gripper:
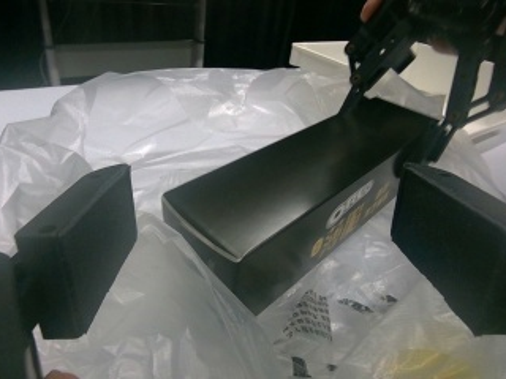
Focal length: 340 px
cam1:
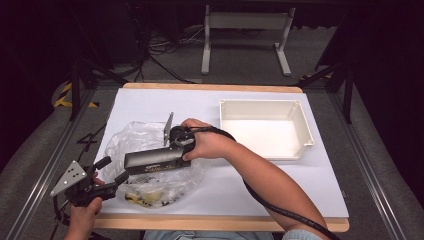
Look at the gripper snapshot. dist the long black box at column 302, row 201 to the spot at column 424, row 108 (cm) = 24.0
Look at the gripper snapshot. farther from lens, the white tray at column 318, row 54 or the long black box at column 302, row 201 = white tray
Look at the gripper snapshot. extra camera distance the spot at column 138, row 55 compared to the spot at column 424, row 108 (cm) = 162.4
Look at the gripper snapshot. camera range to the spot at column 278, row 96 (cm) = 31.4
